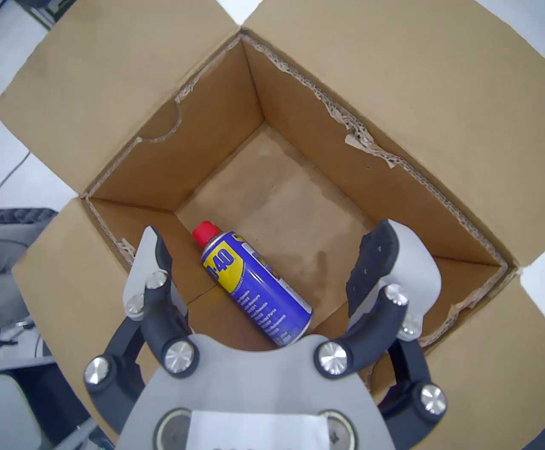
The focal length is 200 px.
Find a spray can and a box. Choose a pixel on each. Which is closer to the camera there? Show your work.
Spray can: at (250, 284), depth ≈ 24.5 cm
Box: at (341, 64), depth ≈ 15.6 cm
Compare the depths: 15.6 < 24.5
Answer: box
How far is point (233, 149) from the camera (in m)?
0.33
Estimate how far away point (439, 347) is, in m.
0.14
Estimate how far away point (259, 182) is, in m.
0.32
